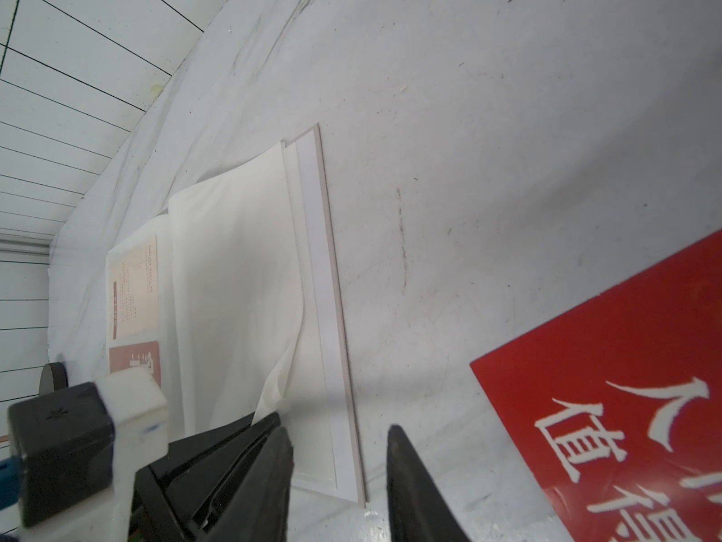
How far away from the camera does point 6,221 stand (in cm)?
55.4

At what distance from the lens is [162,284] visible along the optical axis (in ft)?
0.991

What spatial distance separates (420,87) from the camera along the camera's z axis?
0.190m

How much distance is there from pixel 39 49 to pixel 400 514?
529mm

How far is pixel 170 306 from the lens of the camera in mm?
302

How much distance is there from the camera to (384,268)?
0.193 m

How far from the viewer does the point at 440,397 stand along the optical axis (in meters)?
0.170

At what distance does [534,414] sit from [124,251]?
448 mm

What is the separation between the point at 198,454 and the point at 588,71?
0.910 feet

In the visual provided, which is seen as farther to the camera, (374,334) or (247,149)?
(247,149)

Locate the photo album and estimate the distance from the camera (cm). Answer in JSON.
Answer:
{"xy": [233, 281], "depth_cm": 26.6}

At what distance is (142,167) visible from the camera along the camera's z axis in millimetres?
405

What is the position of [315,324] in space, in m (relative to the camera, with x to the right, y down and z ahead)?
(-0.034, 0.036, 0.216)

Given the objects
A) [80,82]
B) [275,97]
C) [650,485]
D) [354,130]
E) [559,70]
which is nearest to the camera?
[650,485]

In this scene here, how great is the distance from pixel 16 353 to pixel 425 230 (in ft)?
2.904

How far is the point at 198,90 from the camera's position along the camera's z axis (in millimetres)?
336

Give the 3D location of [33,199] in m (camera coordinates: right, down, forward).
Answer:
(-0.622, -0.126, 0.520)

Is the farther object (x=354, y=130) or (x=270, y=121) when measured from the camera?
(x=270, y=121)
